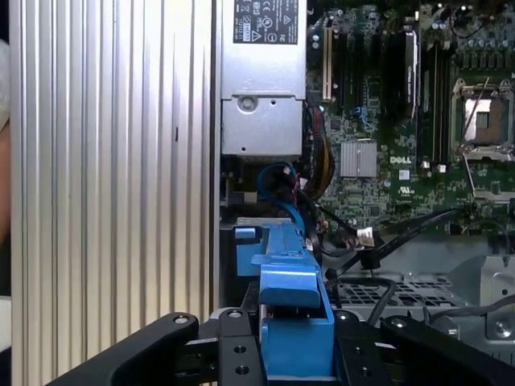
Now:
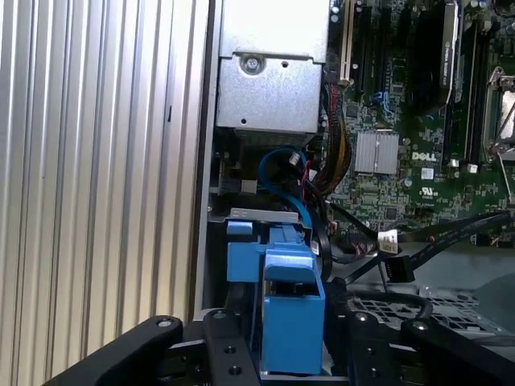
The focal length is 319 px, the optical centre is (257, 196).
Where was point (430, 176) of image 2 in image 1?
[406, 177]
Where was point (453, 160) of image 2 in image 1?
[424, 162]
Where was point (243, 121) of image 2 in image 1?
[243, 149]
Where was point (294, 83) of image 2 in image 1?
[281, 116]
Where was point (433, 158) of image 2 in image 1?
[408, 161]
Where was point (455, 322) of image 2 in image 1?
[431, 300]
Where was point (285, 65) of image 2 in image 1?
[273, 102]
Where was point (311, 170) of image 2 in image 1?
[302, 179]
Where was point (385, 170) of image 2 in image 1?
[366, 173]
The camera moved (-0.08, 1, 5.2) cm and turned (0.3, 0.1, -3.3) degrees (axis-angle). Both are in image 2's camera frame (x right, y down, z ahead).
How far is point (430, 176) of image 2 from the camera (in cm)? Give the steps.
In image 1: (406, 177)
Lens distortion: small
With the camera's turn undone = (406, 177) rotated by (-0.3, -0.1, 3.3) degrees = (406, 187)
Parallax in x = 406 - 430 = -24 px
Pixels from centre = 406 - 257 = 149 px
Depth = (focal length · move right - pixels from centre · move ahead) / parallax = (319 · (-0.08) - 149 · 5.2) / (-24) = (-25.52 - 774.8) / (-24) = -800.32 / (-24) = 33.3 cm
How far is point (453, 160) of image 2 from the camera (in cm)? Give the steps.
In image 1: (424, 162)
Lens distortion: small
With the camera's turn undone = (424, 162) rotated by (-0.3, -0.1, 3.3) degrees = (425, 173)
Parallax in x = 425 - 453 = -28 px
Pixels from centre = 425 - 257 = 168 px
Depth = (focal length · move right - pixels from centre · move ahead) / parallax = (319 · (-0.08) - 168 · 5.2) / (-28) = (-25.52 - 873.6) / (-28) = -899.12 / (-28) = 32.1 cm
